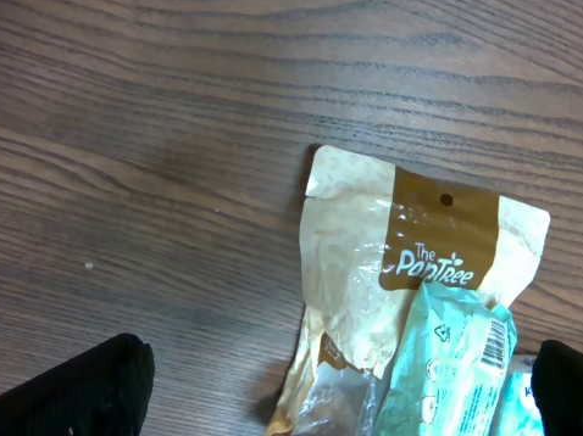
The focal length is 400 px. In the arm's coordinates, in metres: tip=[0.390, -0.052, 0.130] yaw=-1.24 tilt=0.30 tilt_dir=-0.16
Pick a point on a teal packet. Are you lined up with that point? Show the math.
Teal packet: at (457, 342)
Spot straight below the gripper: (306, 245)
Error right in the image ≈ 0.075 m
Error up in the image ≈ -0.048 m
Image right, in the arm's axes = (cos(yaw), sin(yaw)) = (cos(-1.24), sin(-1.24)) = (0.325, -0.946)
Image up, in the arm's axes = (-sin(yaw), cos(yaw)) = (0.946, 0.325)
Move = error right * image right + error up * image up = 0.075 * (0.325, -0.946) + (-0.048) * (0.946, 0.325) = (-0.021, -0.087) m
Target = tip + move = (0.390, -0.052) + (-0.021, -0.087) = (0.369, -0.139) m
Distance to move = sqrt((-0.021)^2 + (-0.087)^2) = 0.089 m
Lined up (within 0.02 m)? 0.089 >= 0.02, so no
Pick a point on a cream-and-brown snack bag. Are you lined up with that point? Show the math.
Cream-and-brown snack bag: at (401, 229)
Spot straight below the gripper: (306, 245)
Error right in the image ≈ 0.047 m
Error up in the image ≈ 0.008 m
Image right, in the arm's axes = (cos(yaw), sin(yaw)) = (cos(-1.24), sin(-1.24)) = (0.325, -0.946)
Image up, in the arm's axes = (-sin(yaw), cos(yaw)) = (0.946, 0.325)
Move = error right * image right + error up * image up = 0.047 * (0.325, -0.946) + 0.008 * (0.946, 0.325) = (0.023, -0.042) m
Target = tip + move = (0.390, -0.052) + (0.023, -0.042) = (0.413, -0.094) m
Distance to move = sqrt(0.023^2 + (-0.042)^2) = 0.048 m
Lined up (within 0.02 m)? 0.048 >= 0.02, so no
